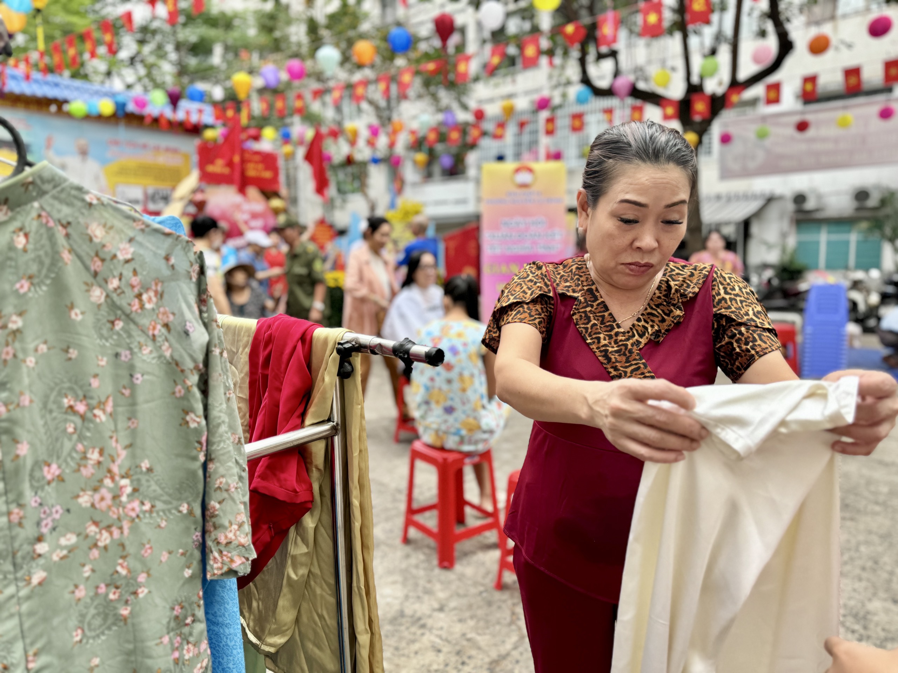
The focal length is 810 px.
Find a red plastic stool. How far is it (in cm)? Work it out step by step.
Position in the image: (447, 500)
Endpoints: (443, 449), (451, 566)
Size in pixels = √((451 - 443)² + (566 - 449)²) = 117 px
Physical size ≈ 48.6 cm
Depth = focal length × physical size / size in pixels = 810 × 48.6 / 117 = 336.5 cm
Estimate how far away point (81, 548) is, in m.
1.511
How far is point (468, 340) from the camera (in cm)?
346.7
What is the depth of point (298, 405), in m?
1.930
